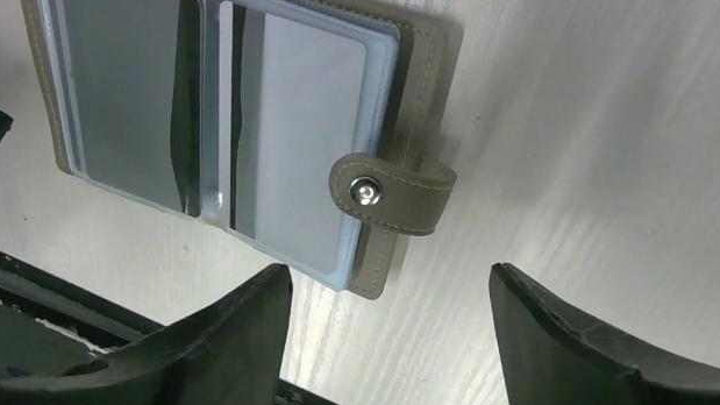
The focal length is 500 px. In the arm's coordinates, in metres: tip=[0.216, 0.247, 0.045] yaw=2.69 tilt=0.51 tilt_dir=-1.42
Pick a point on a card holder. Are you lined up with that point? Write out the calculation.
Card holder: pixel (237, 92)
Spot straight below the gripper: (422, 215)
Error right in the image: about -0.062 m
Error up in the image: about 0.043 m
Image right, in the arm's axes = (cos(yaw), sin(yaw)) = (cos(2.69), sin(2.69)) = (-0.900, 0.436)
Image up, in the arm's axes = (-sin(yaw), cos(yaw)) = (-0.436, -0.900)
Move = error right * image right + error up * image up = -0.062 * (-0.900, 0.436) + 0.043 * (-0.436, -0.900) = (0.037, -0.066) m
New position = tip + move = (0.216, 0.247) + (0.037, -0.066) = (0.253, 0.181) m
Length of the move = sqrt(0.037^2 + (-0.066)^2) = 0.076 m
Lined up (within 0.02 m)? 0.076 >= 0.02, so no
